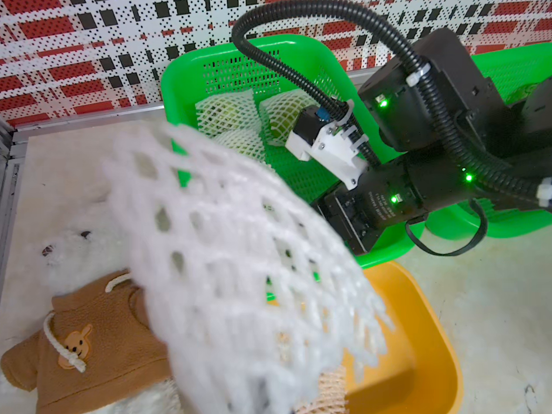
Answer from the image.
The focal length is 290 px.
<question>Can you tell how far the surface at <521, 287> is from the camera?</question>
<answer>42 cm</answer>
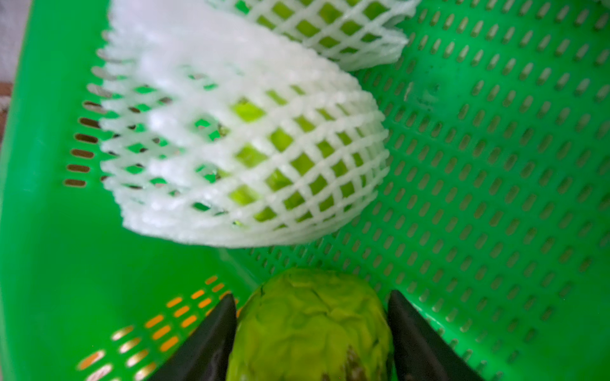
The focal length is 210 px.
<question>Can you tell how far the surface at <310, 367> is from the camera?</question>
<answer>6 cm</answer>
